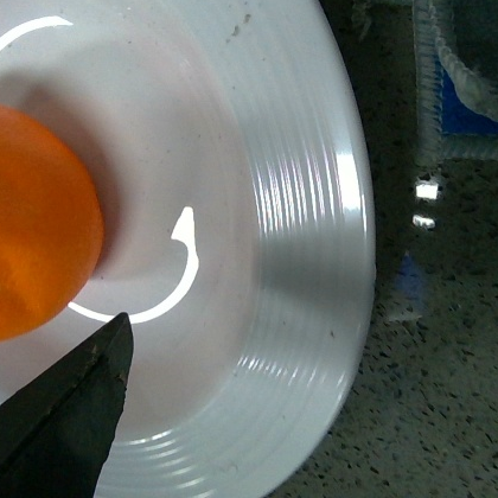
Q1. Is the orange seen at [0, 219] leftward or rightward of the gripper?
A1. Going by the photo, left.

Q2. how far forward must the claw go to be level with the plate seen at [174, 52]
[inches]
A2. 2.1 inches.

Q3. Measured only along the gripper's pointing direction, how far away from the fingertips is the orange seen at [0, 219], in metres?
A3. Roughly 0.025 metres ahead of the tips.

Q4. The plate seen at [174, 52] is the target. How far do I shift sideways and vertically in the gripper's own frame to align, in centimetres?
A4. Move the gripper 3.5 centimetres to the left and 4.6 centimetres up.

